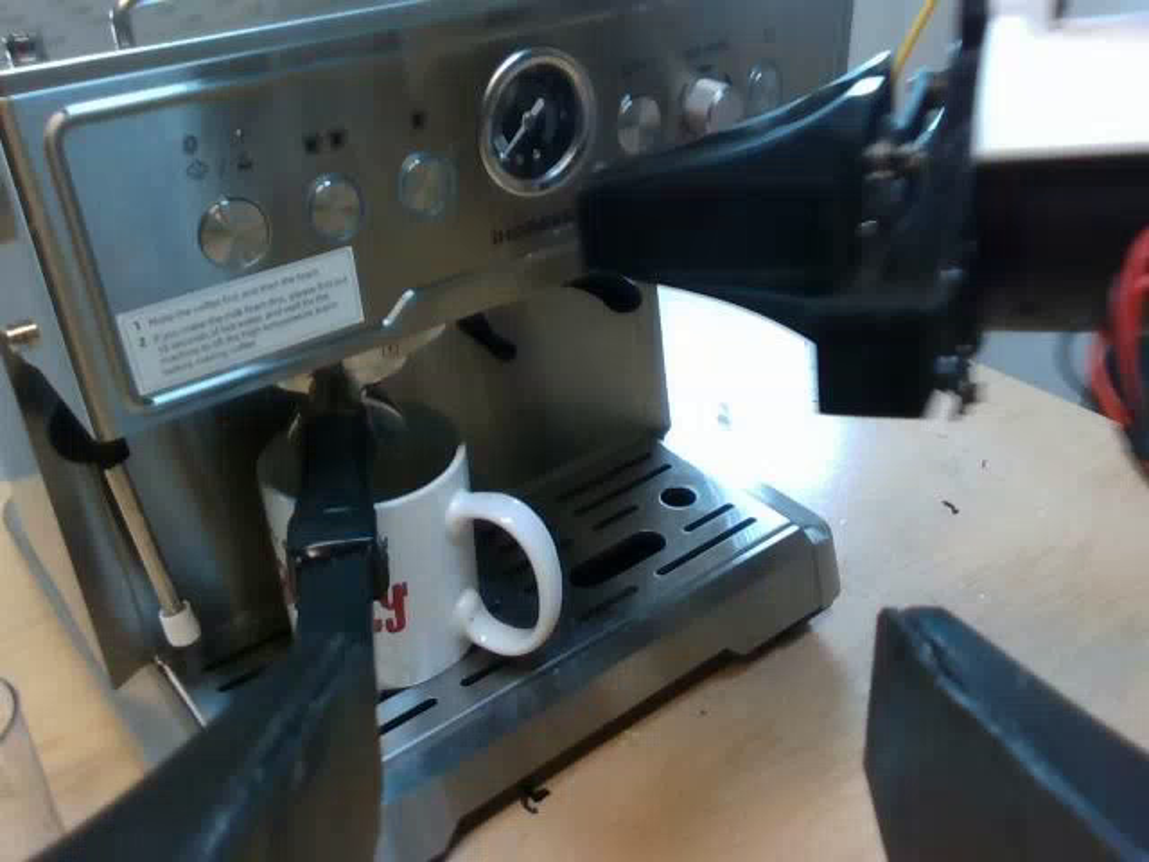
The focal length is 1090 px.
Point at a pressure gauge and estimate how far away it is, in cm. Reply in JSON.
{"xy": [541, 97], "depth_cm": 34.8}
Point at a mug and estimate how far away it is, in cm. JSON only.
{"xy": [433, 615], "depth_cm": 43.7}
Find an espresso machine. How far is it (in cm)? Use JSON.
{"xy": [273, 198], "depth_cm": 30.0}
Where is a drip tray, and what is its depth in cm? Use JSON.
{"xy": [688, 570], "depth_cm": 51.1}
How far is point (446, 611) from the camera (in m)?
0.44
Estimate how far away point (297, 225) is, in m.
0.31
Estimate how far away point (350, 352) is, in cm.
33.8
